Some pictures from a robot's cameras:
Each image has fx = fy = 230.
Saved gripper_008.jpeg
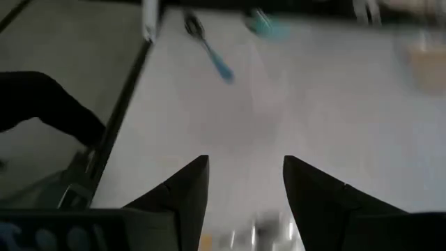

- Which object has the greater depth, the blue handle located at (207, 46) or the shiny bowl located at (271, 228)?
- The blue handle.
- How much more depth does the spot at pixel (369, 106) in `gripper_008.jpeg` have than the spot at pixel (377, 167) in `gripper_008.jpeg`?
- Around 5.6 cm.
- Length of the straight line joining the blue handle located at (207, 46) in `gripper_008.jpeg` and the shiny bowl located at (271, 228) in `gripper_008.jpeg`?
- Around 32.1 cm.
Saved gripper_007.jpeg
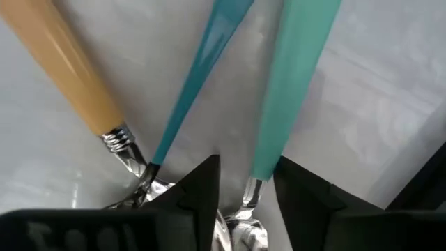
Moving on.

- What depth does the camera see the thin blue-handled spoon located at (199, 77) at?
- Around 8.6 cm.
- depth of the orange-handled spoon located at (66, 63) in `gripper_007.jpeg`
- Around 7.6 cm.
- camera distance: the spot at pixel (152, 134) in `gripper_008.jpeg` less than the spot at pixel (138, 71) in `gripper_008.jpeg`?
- Yes.
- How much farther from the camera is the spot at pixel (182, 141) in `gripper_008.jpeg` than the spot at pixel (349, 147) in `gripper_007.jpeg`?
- 20.4 cm.
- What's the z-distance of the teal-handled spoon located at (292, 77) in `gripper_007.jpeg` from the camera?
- Around 8.1 cm.
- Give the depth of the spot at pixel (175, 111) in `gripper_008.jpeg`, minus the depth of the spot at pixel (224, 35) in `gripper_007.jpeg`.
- 25.8 cm.
